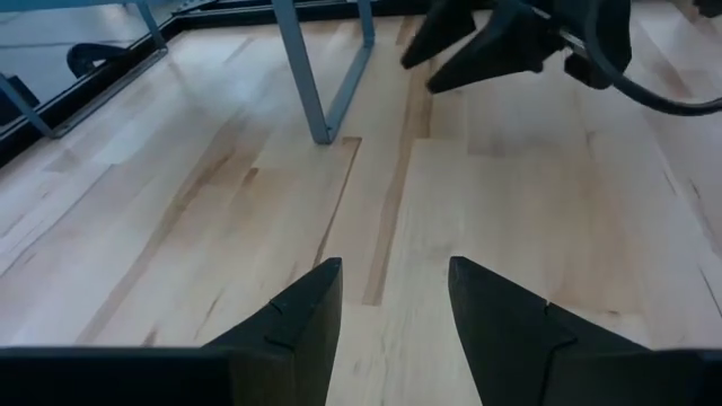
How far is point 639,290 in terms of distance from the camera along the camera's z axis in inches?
7.55

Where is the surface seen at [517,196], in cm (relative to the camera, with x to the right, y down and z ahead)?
(10.4, -0.7, 24.7)

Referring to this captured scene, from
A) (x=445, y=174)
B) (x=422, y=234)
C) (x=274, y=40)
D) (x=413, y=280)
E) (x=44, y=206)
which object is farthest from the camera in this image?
(x=274, y=40)

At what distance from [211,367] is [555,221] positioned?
23.7cm

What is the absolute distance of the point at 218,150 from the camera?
33.4cm

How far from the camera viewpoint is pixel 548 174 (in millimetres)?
259

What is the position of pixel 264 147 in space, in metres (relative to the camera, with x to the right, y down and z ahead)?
(-0.089, -0.054, 0.327)

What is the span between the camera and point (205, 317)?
0.215m

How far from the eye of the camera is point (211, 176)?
308 mm

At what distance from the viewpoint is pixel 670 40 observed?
0.361 meters

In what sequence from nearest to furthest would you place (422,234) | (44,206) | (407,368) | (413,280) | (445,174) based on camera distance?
(407,368) < (413,280) < (422,234) < (445,174) < (44,206)

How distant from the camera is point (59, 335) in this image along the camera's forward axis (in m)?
0.219

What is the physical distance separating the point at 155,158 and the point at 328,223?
7.85 inches

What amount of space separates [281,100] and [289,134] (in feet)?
0.217

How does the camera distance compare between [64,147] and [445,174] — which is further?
[64,147]

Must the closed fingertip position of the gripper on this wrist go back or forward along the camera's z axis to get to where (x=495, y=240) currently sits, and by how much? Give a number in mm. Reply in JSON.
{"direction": "forward", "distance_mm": 116}

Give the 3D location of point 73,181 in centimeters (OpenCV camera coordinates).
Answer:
(-26.6, -2.4, 33.2)

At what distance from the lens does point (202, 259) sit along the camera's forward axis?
0.807 ft

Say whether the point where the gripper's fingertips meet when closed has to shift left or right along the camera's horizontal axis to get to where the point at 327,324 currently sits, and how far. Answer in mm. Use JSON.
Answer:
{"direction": "left", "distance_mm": 18}

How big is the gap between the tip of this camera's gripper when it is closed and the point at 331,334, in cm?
3.2

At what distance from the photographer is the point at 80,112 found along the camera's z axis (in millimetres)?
425

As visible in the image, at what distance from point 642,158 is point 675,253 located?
0.274 ft

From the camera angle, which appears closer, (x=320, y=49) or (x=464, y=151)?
(x=464, y=151)

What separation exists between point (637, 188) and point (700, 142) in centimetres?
7.3

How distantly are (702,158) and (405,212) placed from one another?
0.208 meters

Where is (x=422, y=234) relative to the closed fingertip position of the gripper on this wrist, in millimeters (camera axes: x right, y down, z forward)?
(28, -2, 127)

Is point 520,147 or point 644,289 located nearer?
point 644,289
